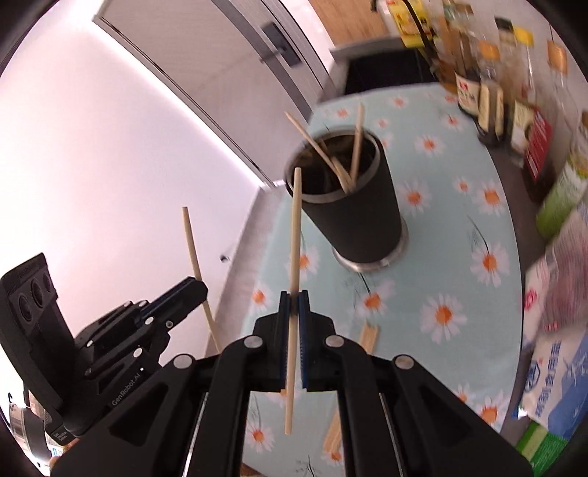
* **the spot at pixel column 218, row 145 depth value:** 59.9 inches
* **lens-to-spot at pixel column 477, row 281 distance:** 8.4 inches
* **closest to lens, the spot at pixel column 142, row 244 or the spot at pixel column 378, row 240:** the spot at pixel column 378, row 240
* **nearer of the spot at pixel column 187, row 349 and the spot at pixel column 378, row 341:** the spot at pixel column 378, row 341
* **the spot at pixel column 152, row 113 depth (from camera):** 41.6 inches
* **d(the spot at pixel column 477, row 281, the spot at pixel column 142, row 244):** 56.8 inches
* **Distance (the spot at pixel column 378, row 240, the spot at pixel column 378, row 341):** 5.1 inches
